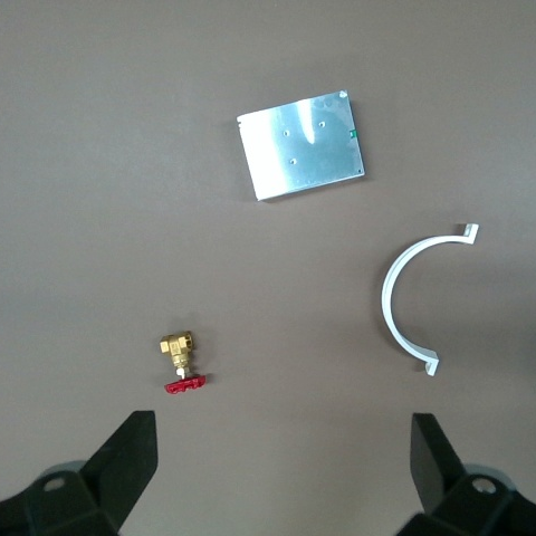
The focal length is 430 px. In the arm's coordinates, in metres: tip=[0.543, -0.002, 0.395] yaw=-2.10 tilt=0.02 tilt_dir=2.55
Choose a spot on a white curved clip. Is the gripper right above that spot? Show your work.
White curved clip: at (424, 354)
Where the gripper would land: (303, 286)
Offset right in the image: about 0.153 m
Offset up in the image: about -0.088 m
Image right, in the arm's axes = (cos(yaw), sin(yaw)) = (cos(-2.10), sin(-2.10)) = (-0.505, -0.863)
Image up, in the arm's axes = (-sin(yaw), cos(yaw)) = (0.863, -0.505)
Move = offset right * image right + offset up * image up = 0.153 * (-0.505, -0.863) + (-0.088) * (0.863, -0.505) = (-0.153, -0.088) m
New position = tip + move = (0.543, -0.002) + (-0.153, -0.088) = (0.390, -0.090) m
Distance to move = sqrt((-0.153)^2 + (-0.088)^2) = 0.177 m
Lined up (within 0.02 m)? 0.177 >= 0.02, so no
